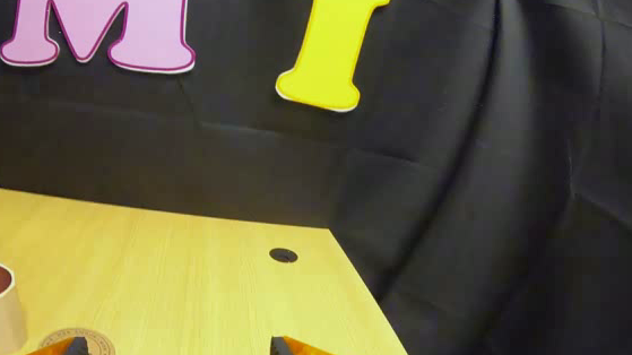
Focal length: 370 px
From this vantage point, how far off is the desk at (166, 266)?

roughly 18.8 inches

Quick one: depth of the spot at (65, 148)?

roughly 22.4 inches

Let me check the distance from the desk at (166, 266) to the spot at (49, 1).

roughly 21.8 inches

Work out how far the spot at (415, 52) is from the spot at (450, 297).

roughly 22.0 inches

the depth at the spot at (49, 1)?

roughly 17.0 inches

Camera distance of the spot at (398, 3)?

roughly 25.2 inches

